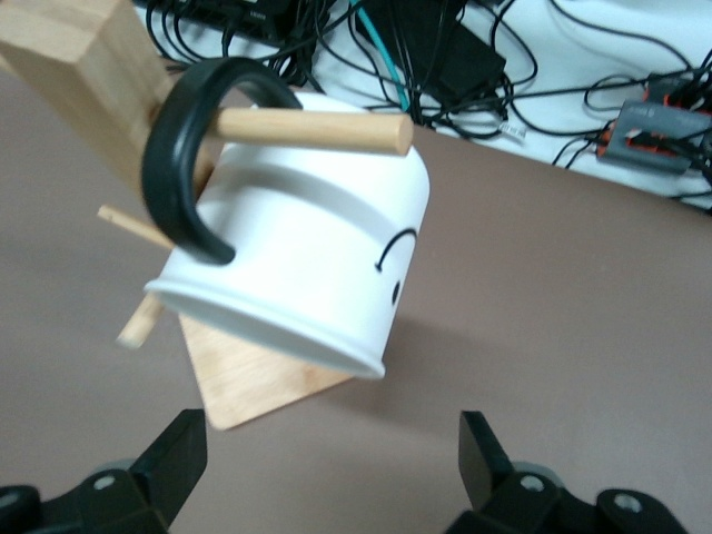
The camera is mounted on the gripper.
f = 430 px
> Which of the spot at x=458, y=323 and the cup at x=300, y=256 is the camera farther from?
The spot at x=458, y=323
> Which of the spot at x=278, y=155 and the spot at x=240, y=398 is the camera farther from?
The spot at x=240, y=398
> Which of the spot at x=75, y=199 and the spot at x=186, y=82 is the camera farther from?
The spot at x=75, y=199
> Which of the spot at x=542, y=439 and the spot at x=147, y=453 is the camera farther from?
The spot at x=542, y=439
